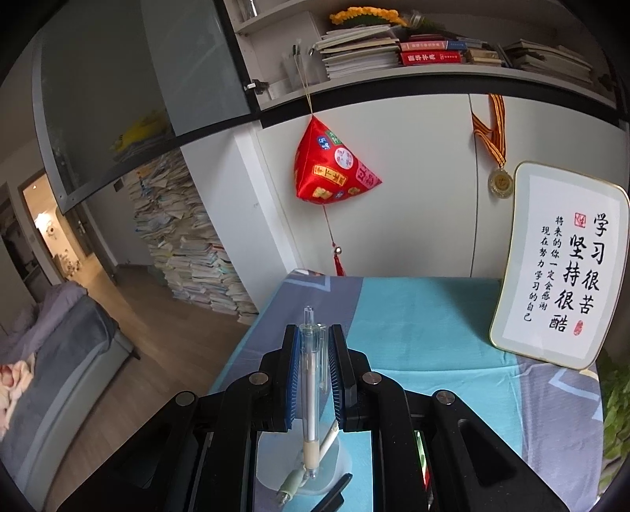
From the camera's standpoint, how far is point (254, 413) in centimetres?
6.8

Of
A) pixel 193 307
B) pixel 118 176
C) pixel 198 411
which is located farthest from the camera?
pixel 193 307

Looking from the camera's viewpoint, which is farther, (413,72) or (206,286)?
(206,286)

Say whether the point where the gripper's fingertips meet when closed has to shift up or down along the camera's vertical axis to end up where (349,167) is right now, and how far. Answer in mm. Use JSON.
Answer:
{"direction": "up", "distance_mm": 238}

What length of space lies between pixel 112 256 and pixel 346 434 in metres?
3.946

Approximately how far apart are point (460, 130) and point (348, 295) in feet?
1.349

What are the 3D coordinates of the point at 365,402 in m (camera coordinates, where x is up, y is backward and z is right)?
(-0.046, -0.073, 0.018)

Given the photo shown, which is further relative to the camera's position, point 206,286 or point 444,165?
point 206,286

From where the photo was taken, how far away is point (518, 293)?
21.7 centimetres

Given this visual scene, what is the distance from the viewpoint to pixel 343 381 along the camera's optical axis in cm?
7.9

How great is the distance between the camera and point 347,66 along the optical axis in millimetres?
414

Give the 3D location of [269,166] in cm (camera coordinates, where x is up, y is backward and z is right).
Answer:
(27.5, -60.3, -11.7)

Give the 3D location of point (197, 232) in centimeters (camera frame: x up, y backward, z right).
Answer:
(15.6, -96.3, -50.4)

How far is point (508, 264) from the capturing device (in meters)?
0.224

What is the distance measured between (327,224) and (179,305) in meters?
1.331

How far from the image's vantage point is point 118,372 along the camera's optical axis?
106.2cm

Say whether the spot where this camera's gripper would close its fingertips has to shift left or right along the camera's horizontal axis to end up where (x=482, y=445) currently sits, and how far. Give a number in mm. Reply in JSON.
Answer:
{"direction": "right", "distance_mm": 47}

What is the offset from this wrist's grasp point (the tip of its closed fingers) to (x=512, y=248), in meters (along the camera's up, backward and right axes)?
(0.061, -0.087, 0.236)

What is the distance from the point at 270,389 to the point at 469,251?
0.615 metres

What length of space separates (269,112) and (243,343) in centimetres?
54.6

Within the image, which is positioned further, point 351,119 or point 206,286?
point 206,286

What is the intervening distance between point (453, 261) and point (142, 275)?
2745 mm

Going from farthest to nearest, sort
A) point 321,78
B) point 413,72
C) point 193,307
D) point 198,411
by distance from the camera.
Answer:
point 193,307 → point 321,78 → point 413,72 → point 198,411

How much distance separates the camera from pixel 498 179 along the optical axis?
1.256 ft

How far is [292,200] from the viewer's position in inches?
25.49

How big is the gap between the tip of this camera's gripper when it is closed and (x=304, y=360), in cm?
1.5

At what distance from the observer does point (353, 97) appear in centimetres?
42.3
